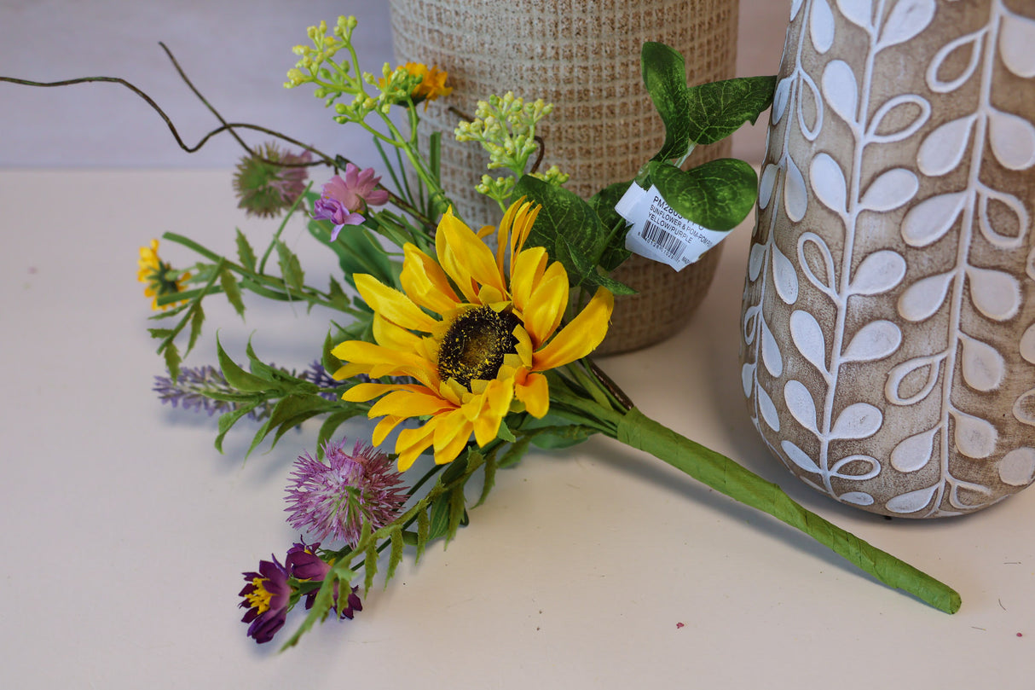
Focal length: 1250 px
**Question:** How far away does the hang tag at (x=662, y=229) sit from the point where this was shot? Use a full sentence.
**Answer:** The z-distance from the camera to the hang tag at (x=662, y=229) is 49.1 cm.

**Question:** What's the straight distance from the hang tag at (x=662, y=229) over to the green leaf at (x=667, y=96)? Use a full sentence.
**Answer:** The hang tag at (x=662, y=229) and the green leaf at (x=667, y=96) are 5.1 cm apart.

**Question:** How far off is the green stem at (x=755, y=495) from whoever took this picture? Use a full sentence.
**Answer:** From the viewpoint of this photo, the green stem at (x=755, y=495) is 50.8 cm away.

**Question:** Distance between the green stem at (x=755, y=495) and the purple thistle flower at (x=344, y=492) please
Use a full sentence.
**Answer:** The actual distance between the green stem at (x=755, y=495) and the purple thistle flower at (x=344, y=492) is close to 16.7 cm.

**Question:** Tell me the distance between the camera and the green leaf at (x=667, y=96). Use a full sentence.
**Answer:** As far as I can tell, the green leaf at (x=667, y=96) is 48.0 cm from the camera.

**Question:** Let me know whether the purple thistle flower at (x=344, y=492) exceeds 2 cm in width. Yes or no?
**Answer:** yes

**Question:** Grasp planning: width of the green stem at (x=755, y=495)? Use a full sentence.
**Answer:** The width of the green stem at (x=755, y=495) is 1.1 cm.

